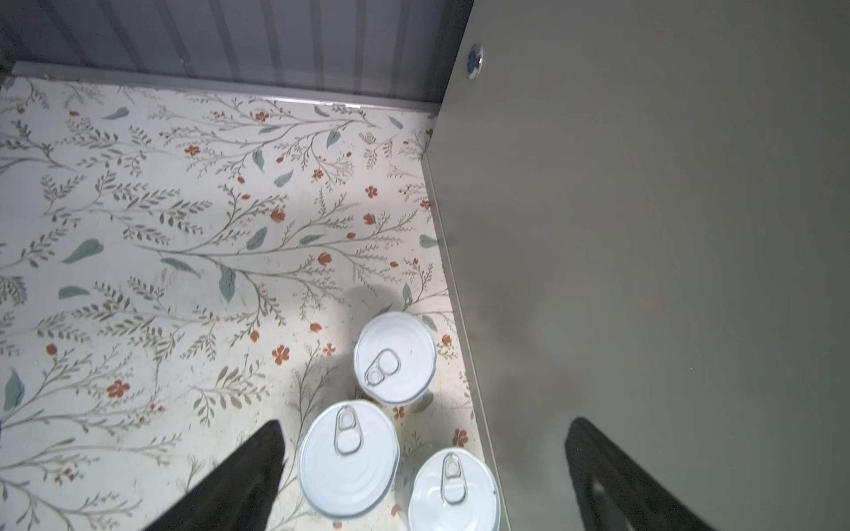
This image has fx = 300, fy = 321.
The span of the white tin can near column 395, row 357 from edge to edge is 7 cm.
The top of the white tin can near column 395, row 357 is 6 cm above the shelf.
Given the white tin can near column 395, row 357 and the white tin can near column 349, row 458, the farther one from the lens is the white tin can near column 395, row 357.
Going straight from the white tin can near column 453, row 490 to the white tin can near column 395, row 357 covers 11 cm.
